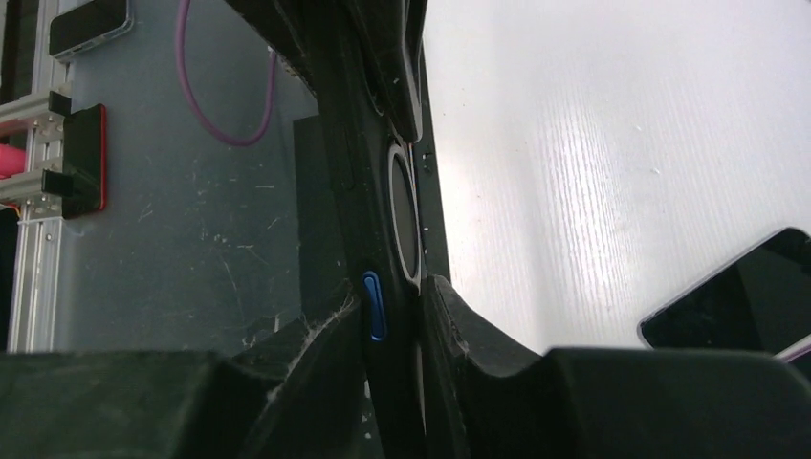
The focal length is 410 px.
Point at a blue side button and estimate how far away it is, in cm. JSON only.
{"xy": [374, 306], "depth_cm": 11.1}
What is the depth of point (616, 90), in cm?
38.6
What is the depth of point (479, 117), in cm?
42.2
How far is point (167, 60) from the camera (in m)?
0.56
